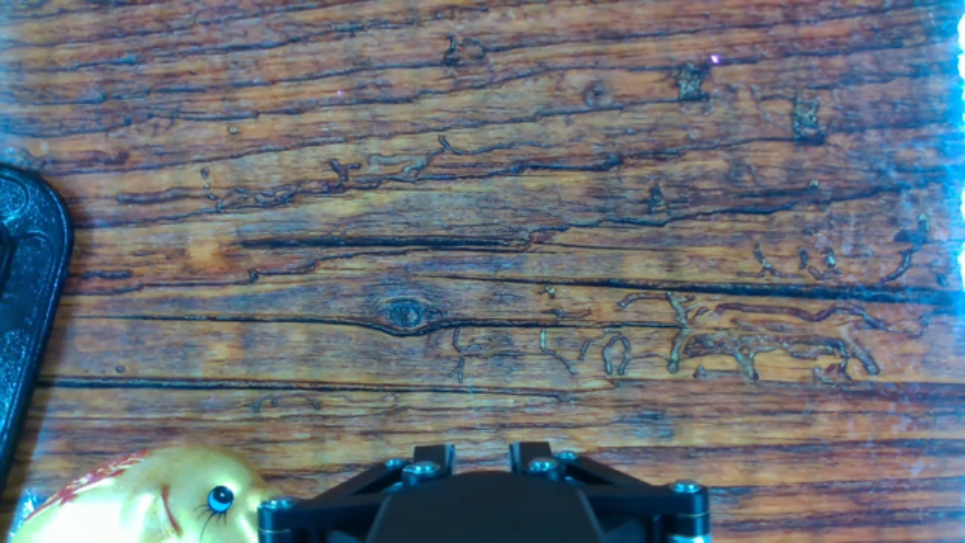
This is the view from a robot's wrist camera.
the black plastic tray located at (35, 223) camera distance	45 cm
